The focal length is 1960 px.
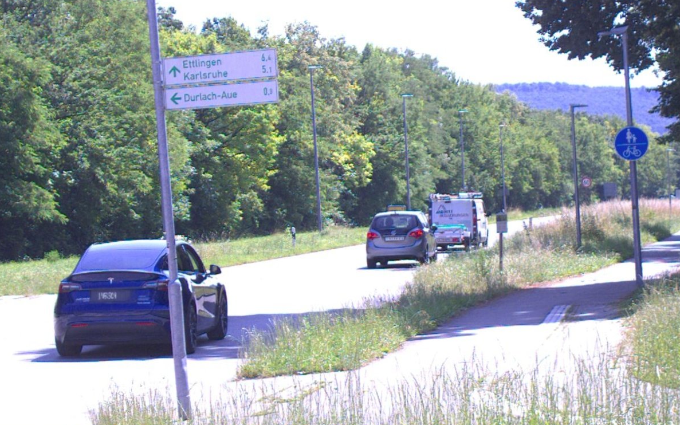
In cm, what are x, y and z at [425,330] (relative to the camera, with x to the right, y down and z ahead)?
(115, 157, 2639)

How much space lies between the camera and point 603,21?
124 ft

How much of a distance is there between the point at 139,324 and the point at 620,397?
17320mm

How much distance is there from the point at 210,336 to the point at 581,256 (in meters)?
18.1

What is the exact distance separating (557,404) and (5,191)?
70.1 meters

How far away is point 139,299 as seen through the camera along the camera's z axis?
2623cm

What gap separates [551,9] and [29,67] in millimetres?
43690

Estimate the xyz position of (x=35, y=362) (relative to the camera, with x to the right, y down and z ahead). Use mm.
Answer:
(-4029, 1971, 25934)

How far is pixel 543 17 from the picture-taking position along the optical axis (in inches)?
1499

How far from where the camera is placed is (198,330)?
26668 millimetres

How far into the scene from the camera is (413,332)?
2505cm

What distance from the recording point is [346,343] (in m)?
22.4

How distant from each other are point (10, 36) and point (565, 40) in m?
45.1

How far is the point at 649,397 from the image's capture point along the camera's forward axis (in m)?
9.49

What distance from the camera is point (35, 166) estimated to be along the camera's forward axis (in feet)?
258

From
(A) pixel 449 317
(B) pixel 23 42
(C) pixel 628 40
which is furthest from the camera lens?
(B) pixel 23 42

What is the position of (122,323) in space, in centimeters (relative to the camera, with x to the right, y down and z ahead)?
(-291, 148, 2620)

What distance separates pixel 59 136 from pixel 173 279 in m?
54.0

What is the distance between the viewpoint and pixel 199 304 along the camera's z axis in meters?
26.7

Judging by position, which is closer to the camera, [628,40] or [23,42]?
[628,40]

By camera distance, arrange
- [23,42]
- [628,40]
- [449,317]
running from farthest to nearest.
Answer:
[23,42], [628,40], [449,317]
